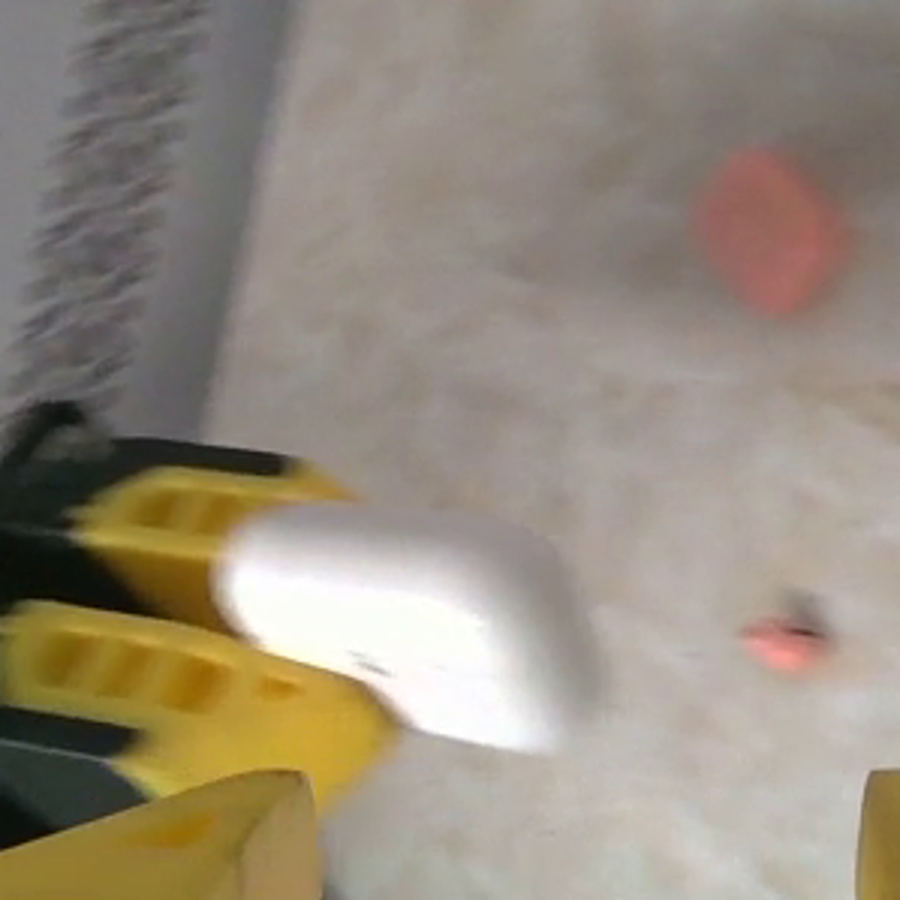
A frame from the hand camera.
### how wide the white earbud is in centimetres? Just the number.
3.1

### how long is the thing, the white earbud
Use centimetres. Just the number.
6.0

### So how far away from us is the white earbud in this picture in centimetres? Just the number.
16.5

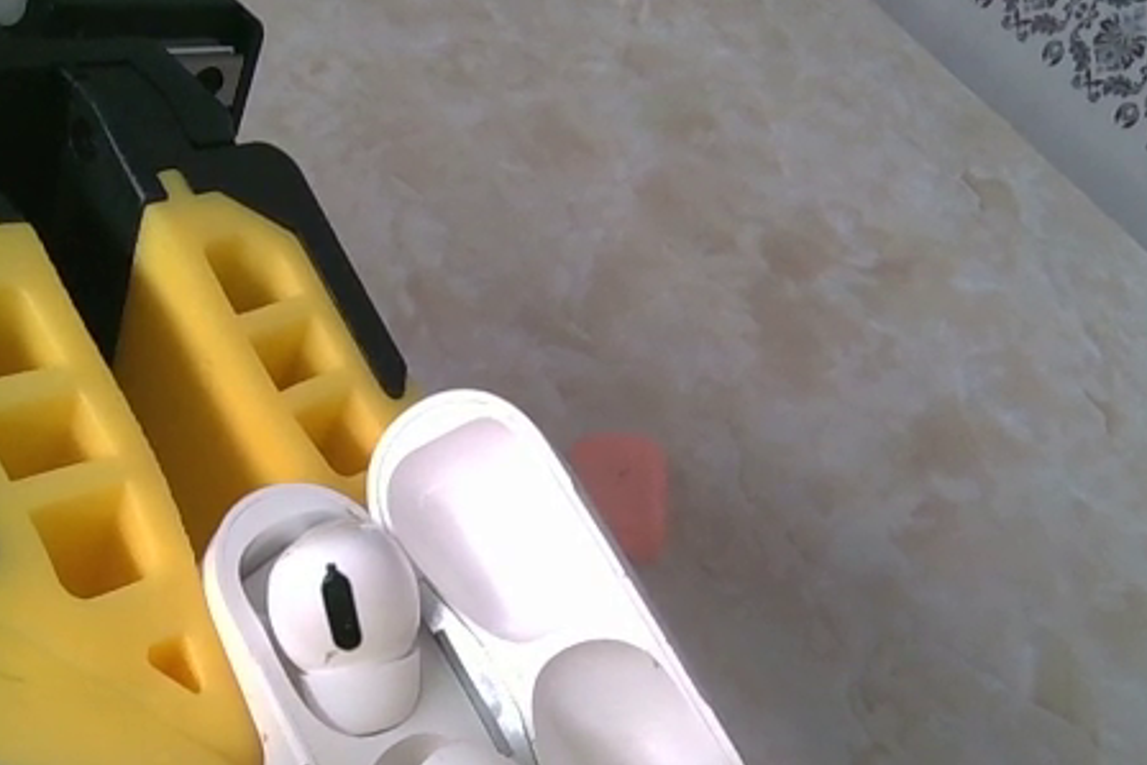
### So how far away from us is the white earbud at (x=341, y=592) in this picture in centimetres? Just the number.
9.6

